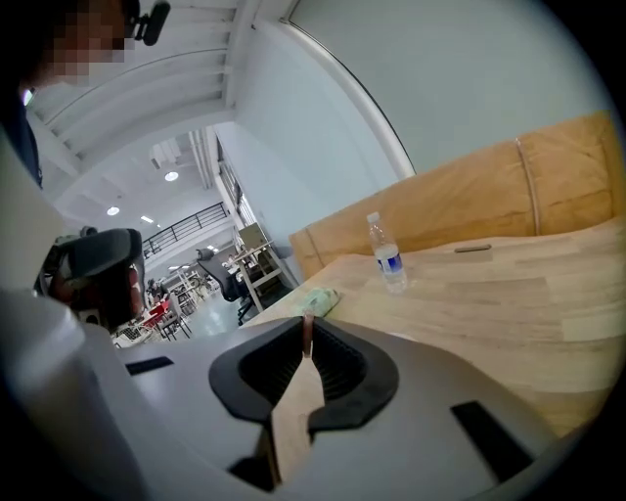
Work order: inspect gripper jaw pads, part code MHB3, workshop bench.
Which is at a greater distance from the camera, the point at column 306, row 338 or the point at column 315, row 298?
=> the point at column 315, row 298
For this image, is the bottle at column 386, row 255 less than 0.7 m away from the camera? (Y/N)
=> Y
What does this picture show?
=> A fisheye view from a gripper shows a wooden table with a few items on it, in a large white room with chairs and equipment in the background.
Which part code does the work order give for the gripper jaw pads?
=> The part code given is MHB3.
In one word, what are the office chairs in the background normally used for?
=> Sitting
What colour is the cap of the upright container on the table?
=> The cap is white.
